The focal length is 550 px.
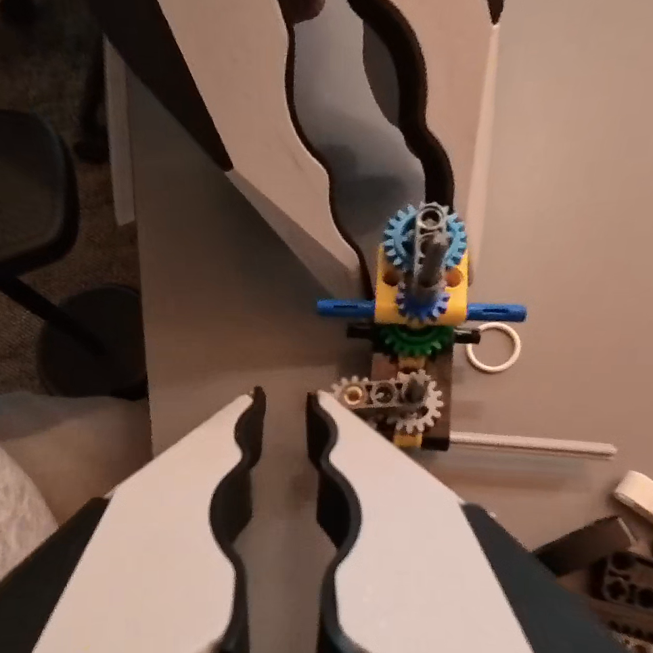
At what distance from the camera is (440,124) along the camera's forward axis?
0.510 ft

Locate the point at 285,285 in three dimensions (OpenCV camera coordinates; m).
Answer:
(-0.015, -0.012, 0.195)

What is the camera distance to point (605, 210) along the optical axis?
196 mm

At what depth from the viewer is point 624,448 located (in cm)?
16.5

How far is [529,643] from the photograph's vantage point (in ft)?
0.213

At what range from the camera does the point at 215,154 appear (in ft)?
0.487

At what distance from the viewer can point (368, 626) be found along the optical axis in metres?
0.066

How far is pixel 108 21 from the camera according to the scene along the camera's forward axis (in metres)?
0.136

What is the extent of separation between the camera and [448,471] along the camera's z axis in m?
0.167

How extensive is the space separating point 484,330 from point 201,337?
9.4cm

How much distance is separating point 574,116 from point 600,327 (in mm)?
75

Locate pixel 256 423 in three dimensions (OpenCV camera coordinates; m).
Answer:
(-0.016, 0.022, 0.119)

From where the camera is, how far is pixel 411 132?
16.2cm

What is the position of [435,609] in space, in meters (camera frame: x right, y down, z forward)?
(0.015, 0.039, 0.069)
